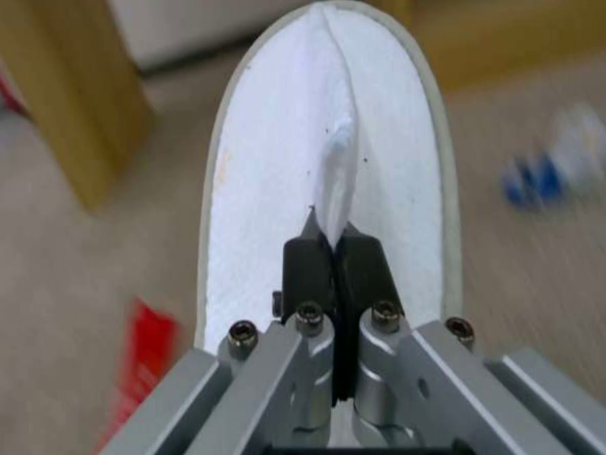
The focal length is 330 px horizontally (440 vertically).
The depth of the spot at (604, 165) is 42.8 cm.
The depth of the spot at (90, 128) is 69.1 cm.
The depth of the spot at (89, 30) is 74.7 cm.
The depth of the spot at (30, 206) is 72.4 cm.
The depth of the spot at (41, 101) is 57.0 cm.
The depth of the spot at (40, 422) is 37.1 cm.
